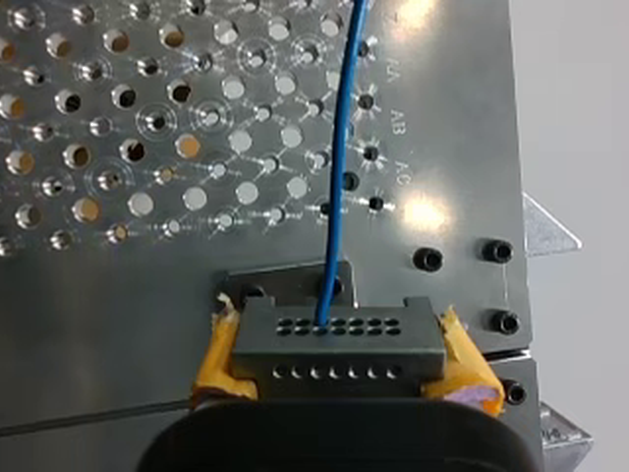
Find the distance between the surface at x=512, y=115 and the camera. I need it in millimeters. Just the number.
241

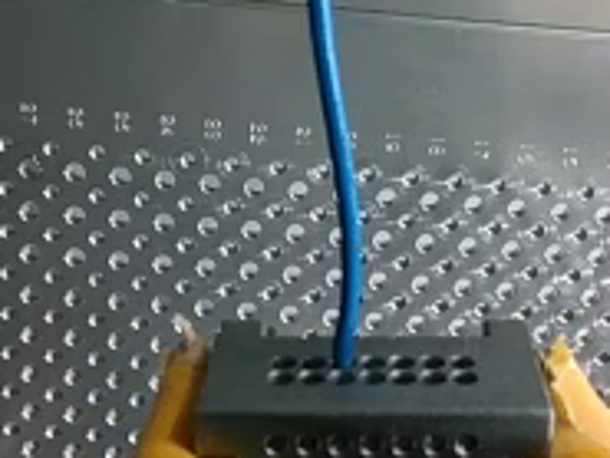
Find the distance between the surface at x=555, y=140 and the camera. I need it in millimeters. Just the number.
435

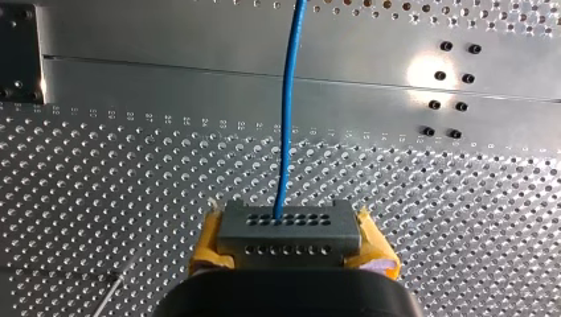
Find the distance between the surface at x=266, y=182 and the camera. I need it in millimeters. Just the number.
458

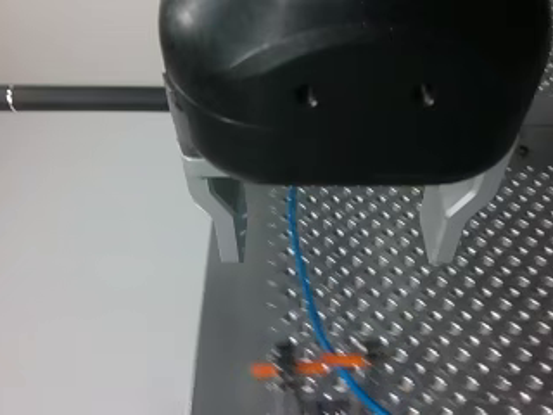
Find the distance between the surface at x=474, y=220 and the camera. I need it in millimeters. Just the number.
426

